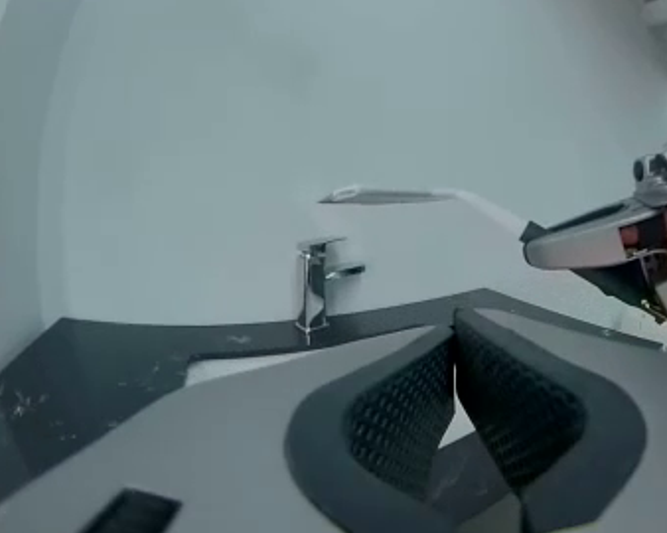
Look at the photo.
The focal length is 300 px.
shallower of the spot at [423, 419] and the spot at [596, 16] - The spot at [423, 419].
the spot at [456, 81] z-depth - 0.575 m.
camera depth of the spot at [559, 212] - 0.756 m.
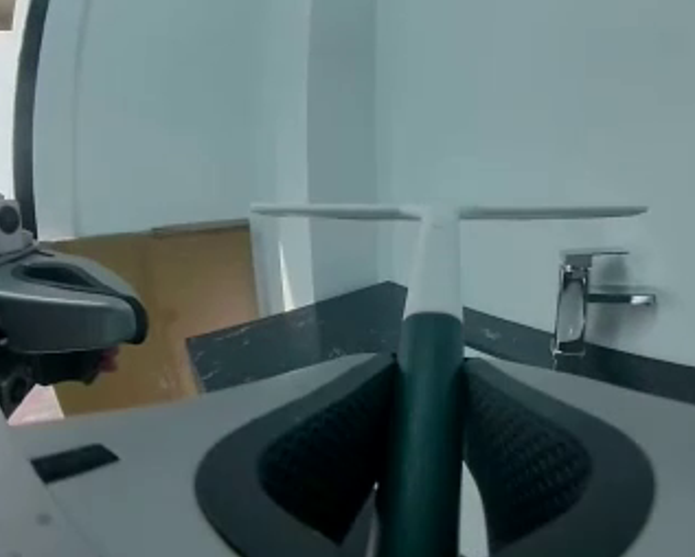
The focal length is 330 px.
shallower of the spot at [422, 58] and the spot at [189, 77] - The spot at [422, 58].
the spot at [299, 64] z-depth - 0.655 m.
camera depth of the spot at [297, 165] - 0.742 m.
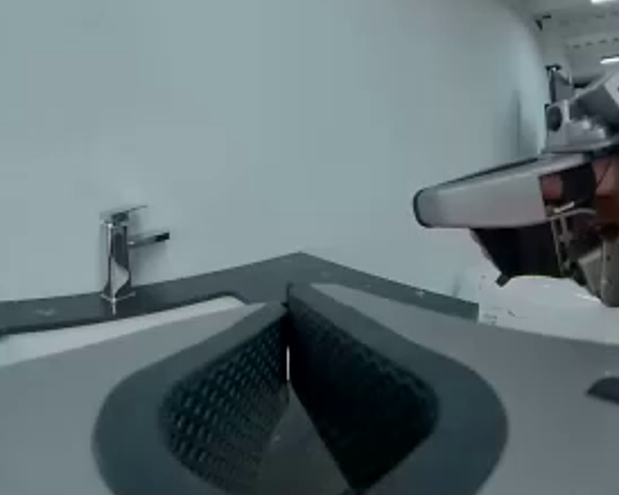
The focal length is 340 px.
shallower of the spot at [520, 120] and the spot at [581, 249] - The spot at [581, 249].
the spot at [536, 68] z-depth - 2.100 m.
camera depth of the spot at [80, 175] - 0.526 m.
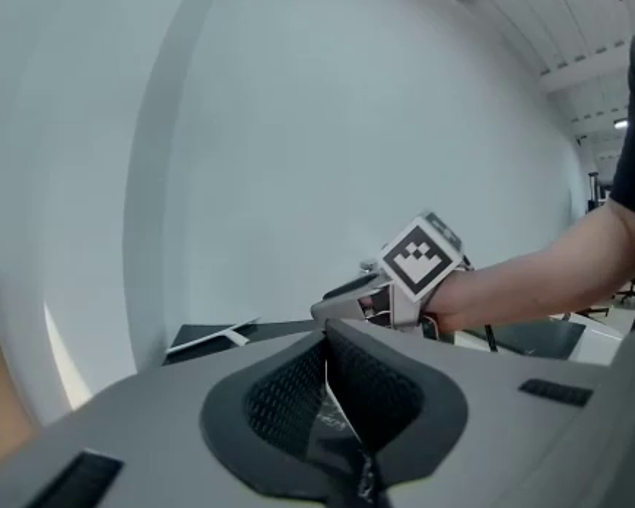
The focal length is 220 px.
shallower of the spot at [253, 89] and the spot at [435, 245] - The spot at [435, 245].
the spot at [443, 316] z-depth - 0.220 m.
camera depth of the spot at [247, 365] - 0.075 m.
